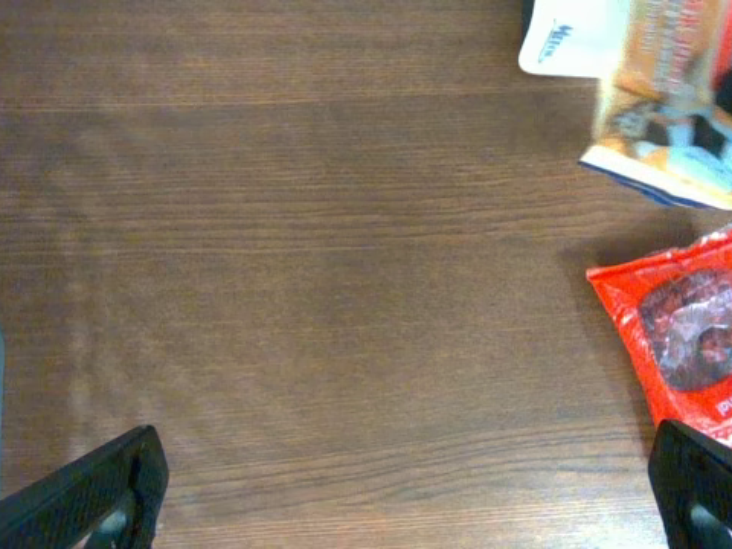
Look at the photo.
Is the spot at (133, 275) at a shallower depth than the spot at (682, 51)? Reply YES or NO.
NO
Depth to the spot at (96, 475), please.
Roughly 79 mm
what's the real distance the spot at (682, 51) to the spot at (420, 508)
Roughly 312 mm
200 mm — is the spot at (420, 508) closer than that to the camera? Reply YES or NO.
NO
